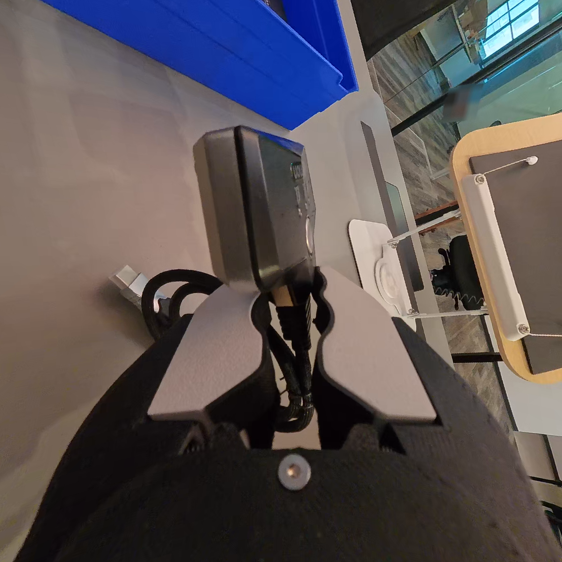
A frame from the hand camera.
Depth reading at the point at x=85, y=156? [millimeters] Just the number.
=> 201
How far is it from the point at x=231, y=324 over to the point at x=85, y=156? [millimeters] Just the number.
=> 196
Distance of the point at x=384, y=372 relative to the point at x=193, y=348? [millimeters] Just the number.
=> 55
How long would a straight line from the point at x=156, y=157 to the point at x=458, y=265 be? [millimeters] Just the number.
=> 1802
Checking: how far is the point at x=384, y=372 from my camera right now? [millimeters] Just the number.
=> 71
